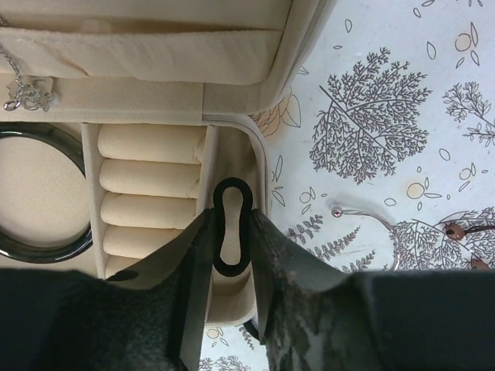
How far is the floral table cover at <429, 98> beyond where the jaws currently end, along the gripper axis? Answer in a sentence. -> The approach-axis offset between the TCP and the floral table cover at <429, 98> is 4.4 centimeters.
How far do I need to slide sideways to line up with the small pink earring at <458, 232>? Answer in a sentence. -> Compared with the fingertips, the small pink earring at <458, 232> sits off to the side by 11.9 centimeters to the right.
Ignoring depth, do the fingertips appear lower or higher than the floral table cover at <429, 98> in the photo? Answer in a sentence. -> In the photo, the fingertips appear lower than the floral table cover at <429, 98>.
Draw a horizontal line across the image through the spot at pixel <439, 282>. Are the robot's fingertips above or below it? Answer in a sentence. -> In the image, the robot's fingertips are above the spot at pixel <439, 282>.
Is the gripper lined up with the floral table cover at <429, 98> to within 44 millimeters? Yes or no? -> No.
